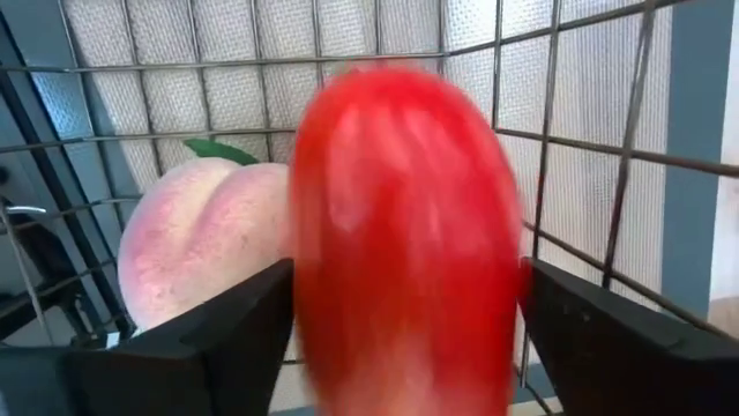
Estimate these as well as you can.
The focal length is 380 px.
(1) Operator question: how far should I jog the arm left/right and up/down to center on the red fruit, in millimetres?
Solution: Left 4 mm and up 21 mm
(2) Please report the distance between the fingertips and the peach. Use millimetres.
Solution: 62 mm
